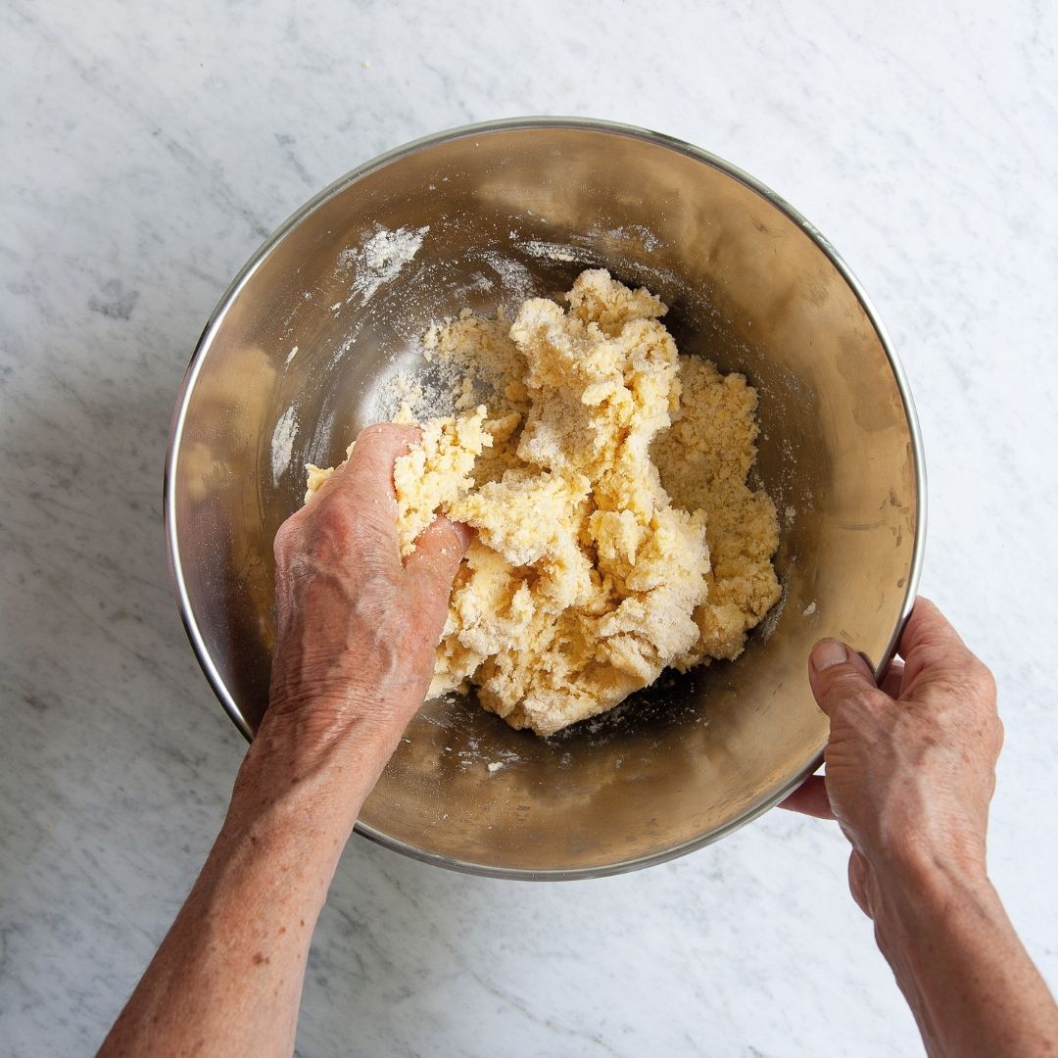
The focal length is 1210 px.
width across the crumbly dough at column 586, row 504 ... 8.0 in.
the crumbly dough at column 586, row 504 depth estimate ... 22.7 in.
